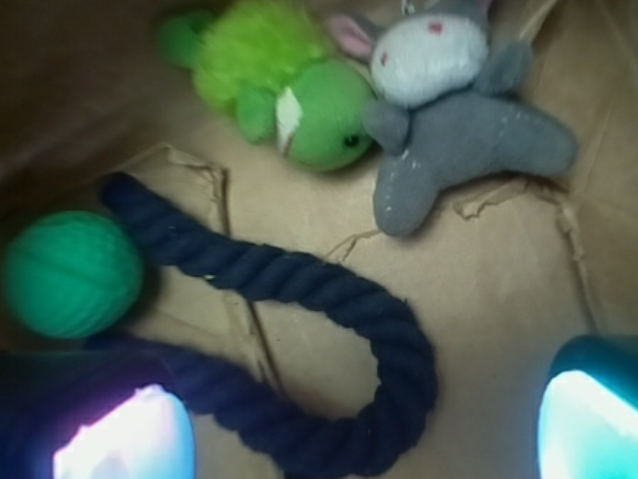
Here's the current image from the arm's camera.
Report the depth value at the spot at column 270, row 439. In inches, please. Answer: Around 5.5 in.
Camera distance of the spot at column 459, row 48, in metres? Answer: Around 0.120 m.
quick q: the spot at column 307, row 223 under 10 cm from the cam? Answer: No.
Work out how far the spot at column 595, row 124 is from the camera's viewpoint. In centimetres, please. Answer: Around 14.9 cm.
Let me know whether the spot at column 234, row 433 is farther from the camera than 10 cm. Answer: Yes.
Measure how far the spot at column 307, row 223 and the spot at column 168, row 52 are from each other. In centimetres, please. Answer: Around 7.1 cm.
